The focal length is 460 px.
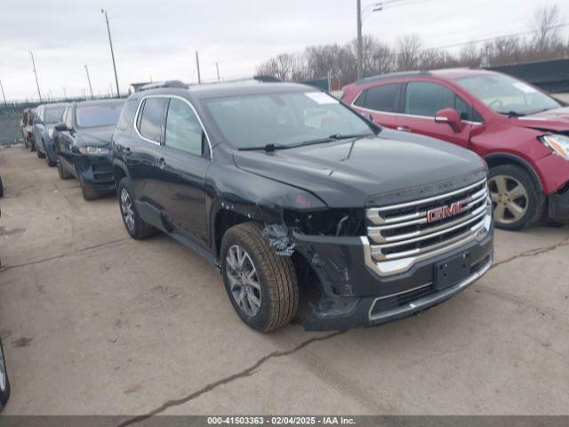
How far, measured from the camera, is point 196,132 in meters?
3.95

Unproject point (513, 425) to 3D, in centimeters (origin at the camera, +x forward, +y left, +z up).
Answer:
(246, -122, -113)

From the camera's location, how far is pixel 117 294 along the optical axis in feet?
14.3

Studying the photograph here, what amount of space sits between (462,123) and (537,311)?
9.26 feet

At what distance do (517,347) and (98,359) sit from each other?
293 cm

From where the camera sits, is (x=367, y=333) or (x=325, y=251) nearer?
(x=325, y=251)

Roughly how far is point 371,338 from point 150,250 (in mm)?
3150

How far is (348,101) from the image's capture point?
7.26m

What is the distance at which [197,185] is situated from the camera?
12.5ft

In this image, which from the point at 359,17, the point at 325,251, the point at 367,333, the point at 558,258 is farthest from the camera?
the point at 359,17

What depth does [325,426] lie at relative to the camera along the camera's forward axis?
8.35 feet

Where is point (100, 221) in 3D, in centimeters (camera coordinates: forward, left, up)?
(709, 282, -12)

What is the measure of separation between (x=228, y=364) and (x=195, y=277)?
1595 mm

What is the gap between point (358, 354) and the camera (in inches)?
125

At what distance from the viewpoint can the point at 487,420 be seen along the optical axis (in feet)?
8.21

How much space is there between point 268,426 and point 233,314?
4.39 ft

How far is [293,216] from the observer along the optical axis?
290cm

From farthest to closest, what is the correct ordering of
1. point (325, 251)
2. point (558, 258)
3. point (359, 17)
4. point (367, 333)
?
1. point (359, 17)
2. point (558, 258)
3. point (367, 333)
4. point (325, 251)

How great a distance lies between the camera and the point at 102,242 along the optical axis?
19.7ft

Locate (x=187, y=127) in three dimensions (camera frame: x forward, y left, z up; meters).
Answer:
(4.12, 0.87, 0.77)

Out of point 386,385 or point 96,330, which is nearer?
point 386,385

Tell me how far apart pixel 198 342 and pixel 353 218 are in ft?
5.20

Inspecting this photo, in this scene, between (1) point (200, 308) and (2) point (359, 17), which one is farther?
(2) point (359, 17)
